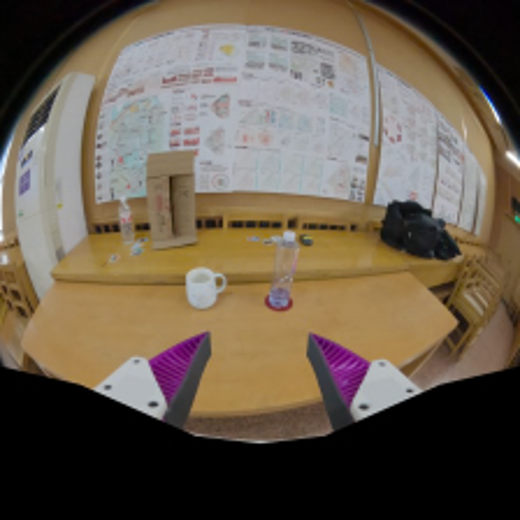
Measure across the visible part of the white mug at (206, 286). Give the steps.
Real size ≈ 11.7 cm
Endpoints: (206, 268), (206, 307)
Size in the image = 307 − 268 = 39 px
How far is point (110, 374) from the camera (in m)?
0.32
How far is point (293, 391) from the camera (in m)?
0.37
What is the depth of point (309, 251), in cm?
88.3
